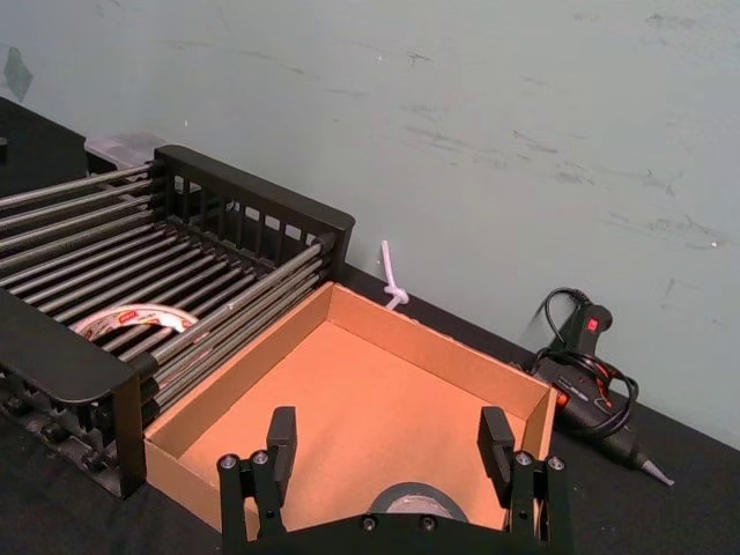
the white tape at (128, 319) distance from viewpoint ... 336mm
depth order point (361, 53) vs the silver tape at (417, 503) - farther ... point (361, 53)
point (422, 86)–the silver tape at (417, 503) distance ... 340mm
